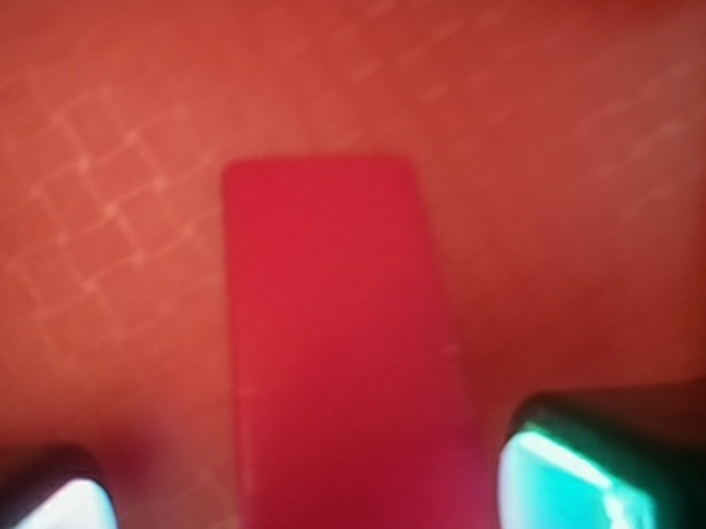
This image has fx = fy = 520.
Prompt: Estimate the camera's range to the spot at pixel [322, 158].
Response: 95 mm

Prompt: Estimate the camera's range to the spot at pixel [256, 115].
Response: 95 mm

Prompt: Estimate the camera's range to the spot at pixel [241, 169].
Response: 93 mm

